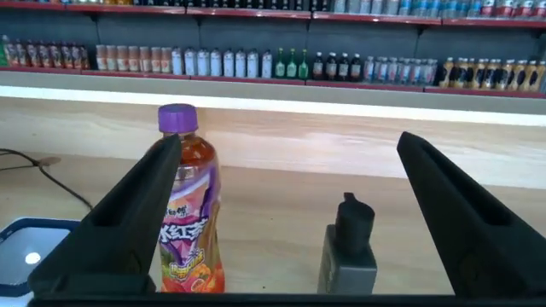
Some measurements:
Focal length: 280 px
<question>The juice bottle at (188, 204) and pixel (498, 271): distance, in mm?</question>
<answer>about 194 mm</answer>
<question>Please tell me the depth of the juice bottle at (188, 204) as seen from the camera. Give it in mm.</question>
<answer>about 220 mm</answer>
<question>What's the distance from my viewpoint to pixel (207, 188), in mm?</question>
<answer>about 227 mm</answer>
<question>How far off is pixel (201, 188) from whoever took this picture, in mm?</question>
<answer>about 222 mm</answer>
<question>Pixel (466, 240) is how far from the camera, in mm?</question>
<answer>about 80 mm</answer>
